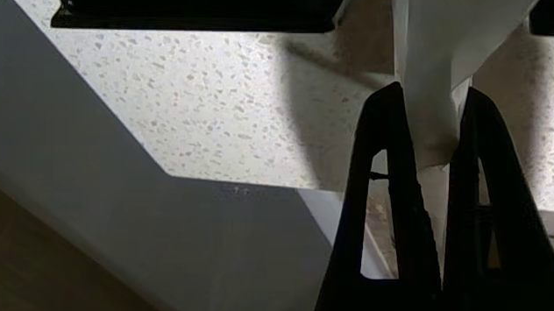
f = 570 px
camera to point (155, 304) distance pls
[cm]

around 169.2 centimetres

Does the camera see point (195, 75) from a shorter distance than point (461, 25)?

no

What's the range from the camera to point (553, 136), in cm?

around 20.9 centimetres

